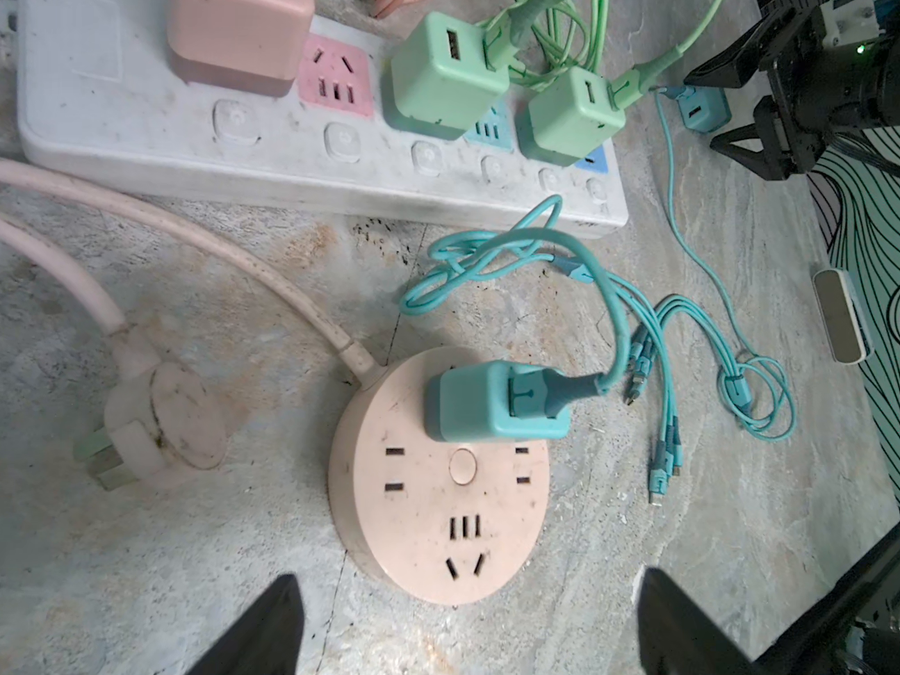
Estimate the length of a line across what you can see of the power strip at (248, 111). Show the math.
True size ≈ 28.8 cm
Opposite edges: (16, 34), (607, 232)
Size in pixels = √((607 − 16)² + (232 − 34)²) = 623 px
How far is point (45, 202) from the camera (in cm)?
16.4
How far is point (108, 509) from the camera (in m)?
0.156
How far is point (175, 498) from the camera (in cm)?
16.6
